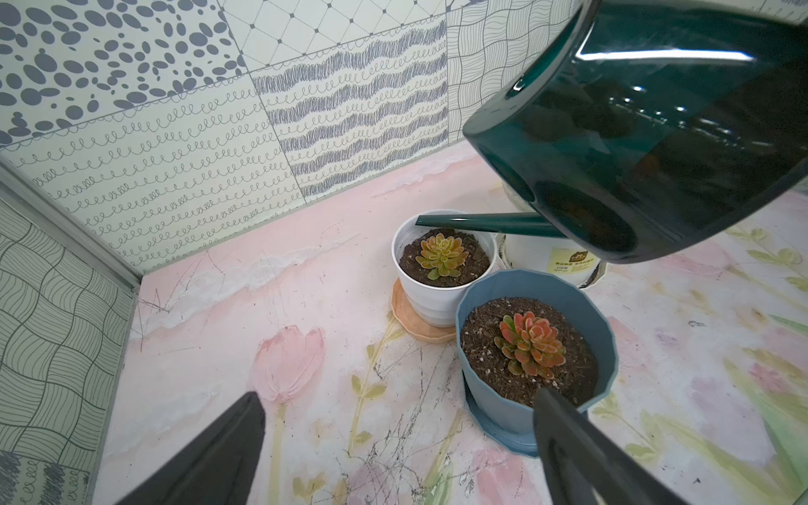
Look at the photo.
9.1cm forward along the gripper axis — would that still leave it short of the white pot at column 436, row 302?
a: No b: Yes
b
12cm forward along the gripper axis — would that still leave it short of the blue pot at column 545, row 288?
a: No b: Yes
b
State whether the white pot at column 436, row 302 appears left or right of the gripper.
a: left b: right
b
For alignment with the blue pot at column 545, row 288, is a left correction of the hand required?
a: Yes b: No
b
